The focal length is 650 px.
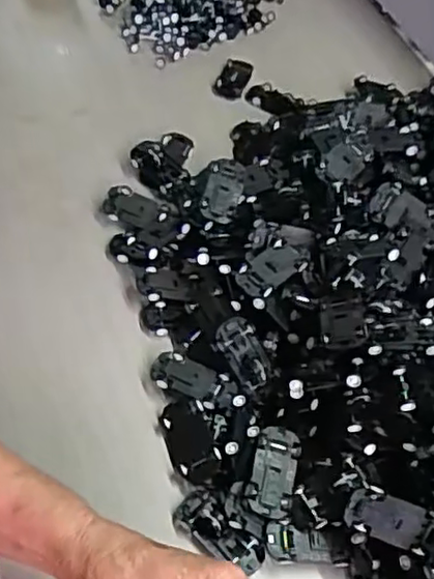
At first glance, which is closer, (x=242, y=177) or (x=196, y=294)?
(x=196, y=294)

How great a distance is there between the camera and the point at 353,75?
76.7cm

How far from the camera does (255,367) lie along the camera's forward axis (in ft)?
1.59

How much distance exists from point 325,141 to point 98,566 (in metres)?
0.42

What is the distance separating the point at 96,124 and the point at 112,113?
23 millimetres

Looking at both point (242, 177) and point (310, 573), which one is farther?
point (242, 177)

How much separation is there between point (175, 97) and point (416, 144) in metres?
0.24

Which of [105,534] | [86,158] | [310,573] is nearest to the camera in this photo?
[105,534]

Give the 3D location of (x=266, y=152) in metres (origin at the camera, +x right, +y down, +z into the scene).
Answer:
(0.042, -0.119, 0.621)

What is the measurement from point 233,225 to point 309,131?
0.12 m

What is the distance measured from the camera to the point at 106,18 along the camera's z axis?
2.497 feet

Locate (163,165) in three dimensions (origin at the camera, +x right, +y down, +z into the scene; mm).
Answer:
(-52, -110, 620)

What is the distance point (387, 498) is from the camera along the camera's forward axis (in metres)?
0.41

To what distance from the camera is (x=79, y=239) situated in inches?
22.41

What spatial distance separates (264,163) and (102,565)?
0.40 metres

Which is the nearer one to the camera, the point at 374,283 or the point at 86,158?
the point at 374,283

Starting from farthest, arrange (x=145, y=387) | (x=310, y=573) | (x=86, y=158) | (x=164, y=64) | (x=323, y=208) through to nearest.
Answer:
1. (x=164, y=64)
2. (x=86, y=158)
3. (x=323, y=208)
4. (x=145, y=387)
5. (x=310, y=573)

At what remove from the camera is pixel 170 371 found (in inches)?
19.16

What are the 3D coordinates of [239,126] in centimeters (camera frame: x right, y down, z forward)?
(1.9, -15.6, 68.4)

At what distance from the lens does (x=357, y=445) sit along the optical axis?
44.4 cm

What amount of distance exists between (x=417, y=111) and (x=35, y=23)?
0.42 metres

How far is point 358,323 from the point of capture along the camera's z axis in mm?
475

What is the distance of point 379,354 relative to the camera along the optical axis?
0.47 metres
